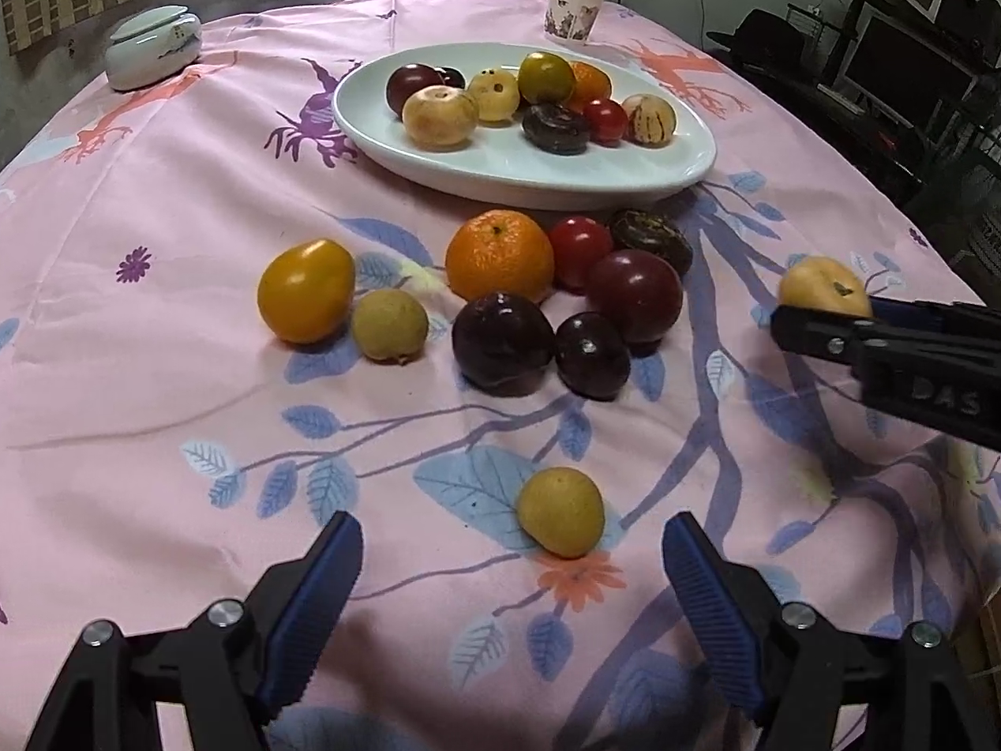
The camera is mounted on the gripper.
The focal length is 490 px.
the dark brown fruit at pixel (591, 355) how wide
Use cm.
2.7

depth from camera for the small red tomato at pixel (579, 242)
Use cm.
20.1

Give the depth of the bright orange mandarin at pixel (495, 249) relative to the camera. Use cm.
18.3

